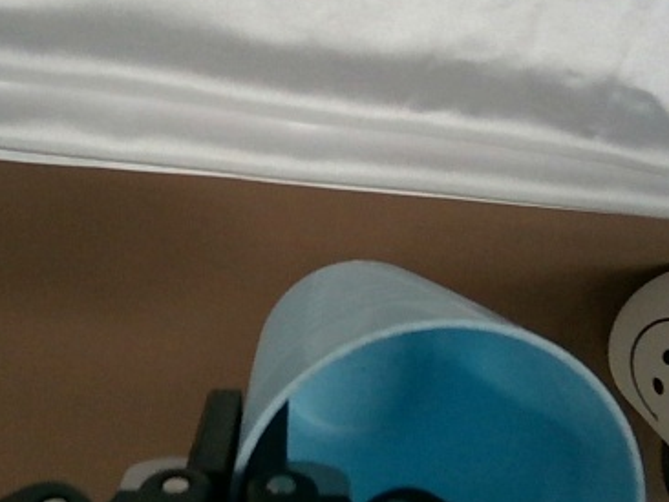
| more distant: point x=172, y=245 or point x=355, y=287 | point x=172, y=245 |
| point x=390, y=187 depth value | 35 cm |
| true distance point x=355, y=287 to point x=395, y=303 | 3 cm |
